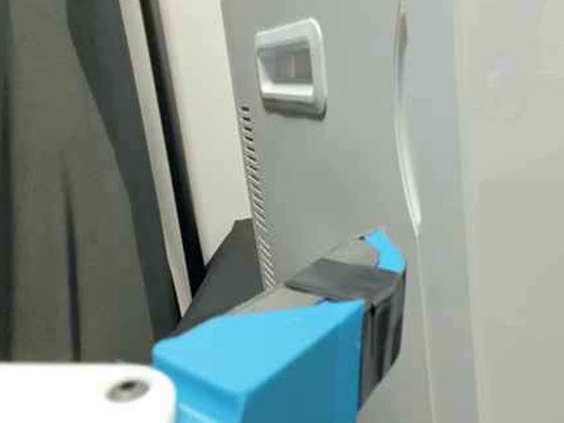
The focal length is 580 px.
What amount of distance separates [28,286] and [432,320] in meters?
0.854

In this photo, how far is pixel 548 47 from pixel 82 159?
847 mm

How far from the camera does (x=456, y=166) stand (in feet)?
0.725

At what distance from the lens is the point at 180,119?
1.443 m

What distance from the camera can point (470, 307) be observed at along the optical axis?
0.768 ft

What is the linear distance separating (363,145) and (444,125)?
75 mm

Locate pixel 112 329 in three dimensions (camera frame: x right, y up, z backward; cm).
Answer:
(-28.3, -19.8, -101.0)

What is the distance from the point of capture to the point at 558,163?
219mm

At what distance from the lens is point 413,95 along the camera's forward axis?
0.238 m

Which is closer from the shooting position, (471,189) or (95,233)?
(471,189)

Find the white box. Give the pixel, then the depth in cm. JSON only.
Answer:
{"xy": [490, 195], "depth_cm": 22.0}

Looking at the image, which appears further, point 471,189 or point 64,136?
point 64,136

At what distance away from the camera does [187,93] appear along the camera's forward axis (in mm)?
1414

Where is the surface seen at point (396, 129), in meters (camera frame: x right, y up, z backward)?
(0.051, 0.036, -0.256)

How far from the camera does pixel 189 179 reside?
148.2 centimetres

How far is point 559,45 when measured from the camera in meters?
0.207

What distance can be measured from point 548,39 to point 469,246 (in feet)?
0.267
